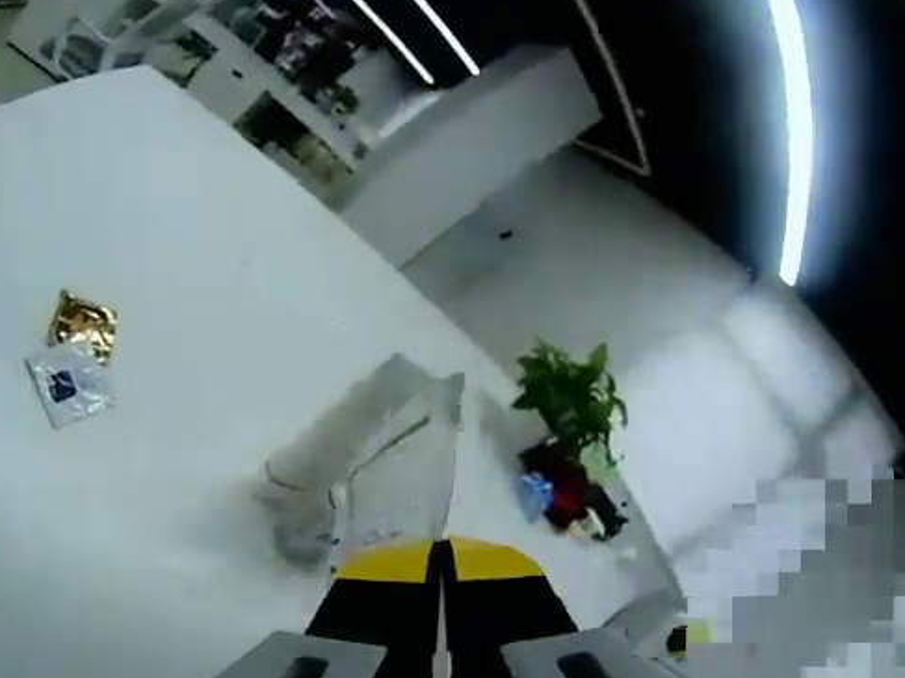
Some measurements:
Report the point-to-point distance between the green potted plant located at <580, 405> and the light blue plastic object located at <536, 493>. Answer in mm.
Roughly 307 mm.

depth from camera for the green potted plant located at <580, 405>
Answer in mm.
Roughly 1012 mm.

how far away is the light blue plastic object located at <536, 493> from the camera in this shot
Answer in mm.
Roughly 832 mm.

